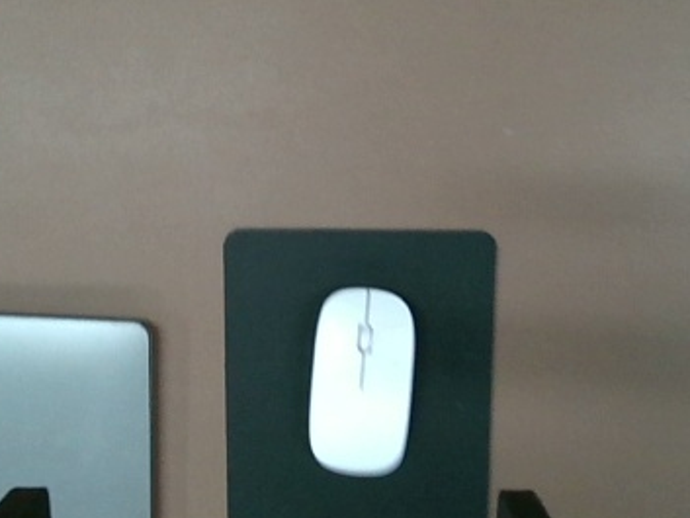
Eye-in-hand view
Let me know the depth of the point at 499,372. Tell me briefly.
Maybe 46.4 cm.
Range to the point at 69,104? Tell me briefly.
Somewhere near 44.9 cm.
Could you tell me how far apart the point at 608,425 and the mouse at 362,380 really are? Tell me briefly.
Close to 15.4 cm.
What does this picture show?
A white computer mouse rests on a dark mouse pad on a brown surface, with part of a flat silver-grey object at the left and dark gripper tips at the bottom edge.
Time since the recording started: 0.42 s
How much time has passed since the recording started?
0.42 s
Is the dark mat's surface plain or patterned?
Plain, with no pattern
